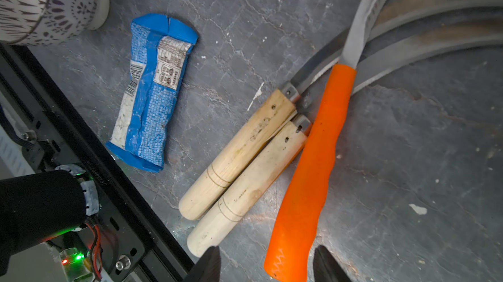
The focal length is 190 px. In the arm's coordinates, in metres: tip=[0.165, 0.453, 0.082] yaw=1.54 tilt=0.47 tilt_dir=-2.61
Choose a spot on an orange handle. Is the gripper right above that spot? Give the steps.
Orange handle: pixel (296, 225)
Where the gripper would land: (281, 227)
Offset right in the image ≈ 0.010 m
Offset up in the image ≈ 0.002 m
Image right, in the arm's axes = (cos(yaw), sin(yaw)) = (cos(1.54), sin(1.54)) = (0.031, 1.000)
Image up, in the arm's axes = (-sin(yaw), cos(yaw)) = (-1.000, 0.031)
Move = offset right · image right + offset up · image up = 0.010 · (0.031, 1.000) + 0.002 · (-1.000, 0.031) = (-0.002, 0.010) m
New position = tip + move = (0.165, 0.453) + (-0.002, 0.010) = (0.163, 0.463) m
Length of the move = √((-0.002)² + 0.010²) = 0.010 m
Lined up (within 0.02 m)? 0.010 < 0.02, so yes
